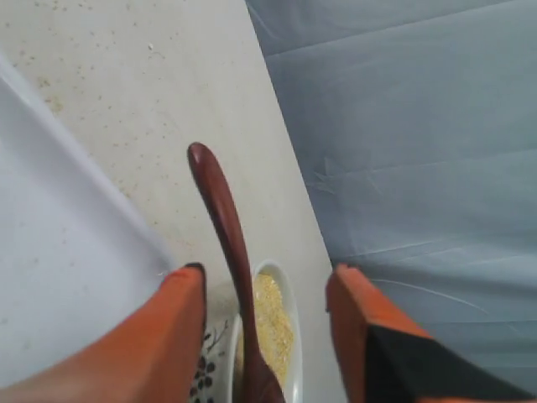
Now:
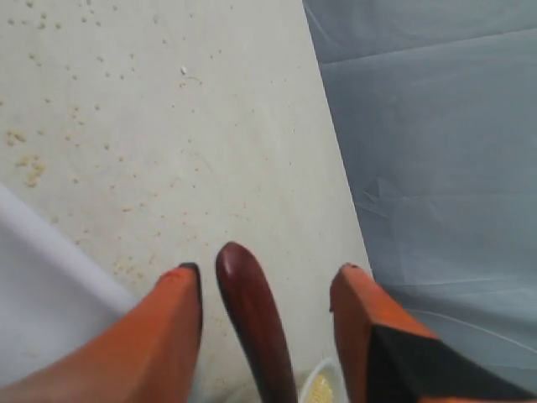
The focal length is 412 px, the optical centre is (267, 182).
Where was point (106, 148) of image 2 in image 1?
[100, 98]
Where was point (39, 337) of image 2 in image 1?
[67, 218]
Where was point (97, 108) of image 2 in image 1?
[92, 68]
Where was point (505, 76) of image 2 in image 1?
[421, 60]
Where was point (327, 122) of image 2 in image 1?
[273, 102]
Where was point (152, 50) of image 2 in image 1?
[126, 30]
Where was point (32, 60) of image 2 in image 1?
[50, 30]
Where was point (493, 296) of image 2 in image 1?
[431, 258]
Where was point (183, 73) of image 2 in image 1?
[150, 48]
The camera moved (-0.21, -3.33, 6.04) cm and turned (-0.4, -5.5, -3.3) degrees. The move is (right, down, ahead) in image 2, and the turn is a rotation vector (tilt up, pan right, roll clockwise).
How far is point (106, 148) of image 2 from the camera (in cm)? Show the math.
Same point in image 1: (100, 98)
Lens distortion: small
With the camera's turn undone = (100, 98) rotated by (0.4, 5.5, 3.3) degrees = (149, 90)
Shift in y = 90 - 148 = -58 px
Pixels from centre = 90 - 182 = -92 px
Depth = (focal length × move down - pixels from centre × move ahead) / shift = (412 × (-3.33) - (-92) × 6.04) / (-58) = (-1371.96 - (-555.68)) / (-58) = -816.28 / (-58) = 14.1 cm
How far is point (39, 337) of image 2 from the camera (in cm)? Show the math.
Same point in image 1: (67, 218)
Lens distortion: small
With the camera's turn undone = (67, 218) rotated by (0.4, 5.5, 3.3) degrees = (112, 204)
Shift in y = 204 - 337 = -133 px
Pixels from centre = 204 - 182 = 22 px
Depth = (focal length × move down - pixels from centre × move ahead) / shift = (412 × (-3.33) - 22 × 6.04) / (-133) = (-1371.96 - 132.88) / (-133) = -1504.84 / (-133) = 11.3 cm
